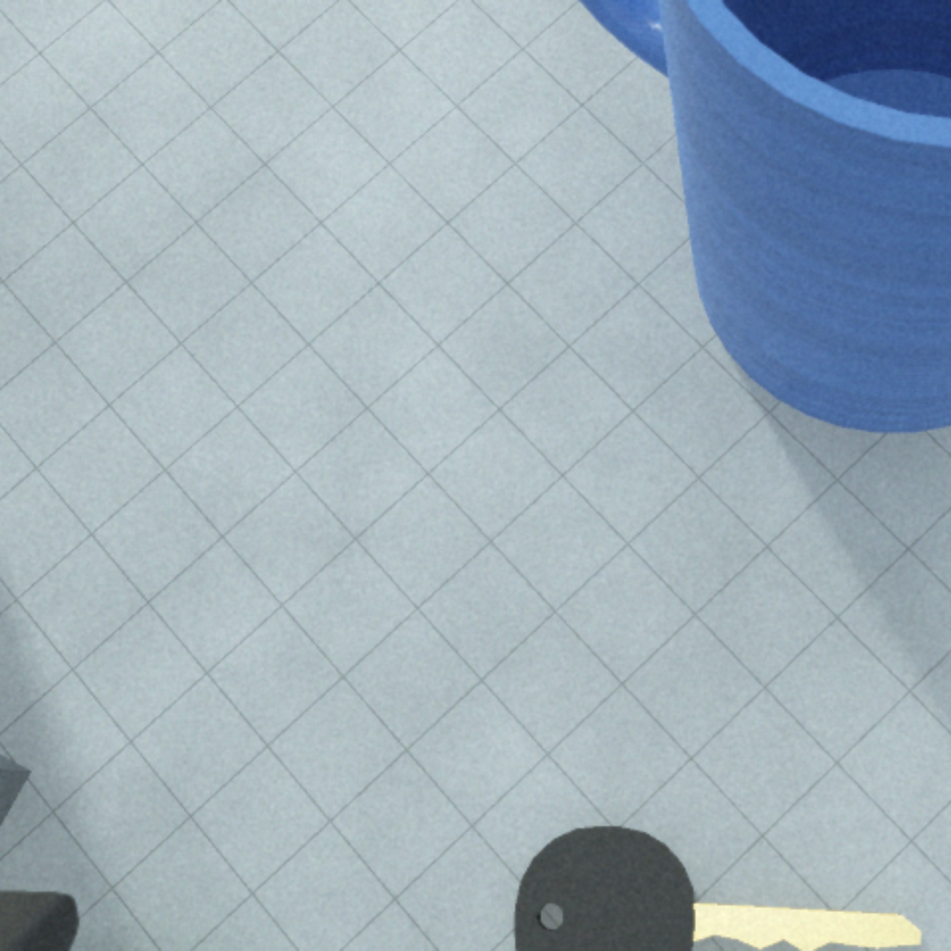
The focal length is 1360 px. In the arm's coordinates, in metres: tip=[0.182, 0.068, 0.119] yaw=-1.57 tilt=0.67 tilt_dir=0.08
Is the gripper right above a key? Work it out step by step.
Key: at (658, 904)
Going straight down, the gripper lands at: (717, 877)
Offset right in the picture ≈ -0.009 m
Offset up in the picture ≈ -0.004 m
Picture right, in the arm's axes = (cos(yaw), sin(yaw)) = (cos(-1.57), sin(-1.57)) = (0.001, -1.000)
Picture up, in the arm's axes = (-sin(yaw), cos(yaw)) = (1.000, 0.001)
Move = offset right × picture right + offset up × picture up = -0.009 × (0.001, -1.000) + (-0.004) × (1.000, 0.001) = (-0.004, 0.009) m
New position = tip + move = (0.182, 0.068) + (-0.004, 0.009) = (0.178, 0.077) m
Length of the move = √((-0.004)² + 0.009²) = 0.010 m
Lined up (within 0.02 m)? 0.010 < 0.02, so yes
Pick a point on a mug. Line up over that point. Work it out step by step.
Mug: at (910, 212)
Going straight down, the gripper lands at: (717, 877)
Offset right in the picture ≈ 0.022 m
Offset up in the picture ≈ 0.073 m
Picture right, in the arm's axes = (cos(yaw), sin(yaw)) = (cos(-1.57), sin(-1.57)) = (0.001, -1.000)
Picture up, in the arm's axes = (-sin(yaw), cos(yaw)) = (1.000, 0.001)
Move = offset right × picture right + offset up × picture up = 0.022 × (0.001, -1.000) + 0.073 × (1.000, 0.001) = (0.073, -0.022) m
New position = tip + move = (0.182, 0.068) + (0.073, -0.022) = (0.255, 0.046) m
Length of the move = √(0.073² + (-0.022)²) = 0.076 m
Lined up before the move (within 0.02 m)? 0.076 ≥ 0.02, so no
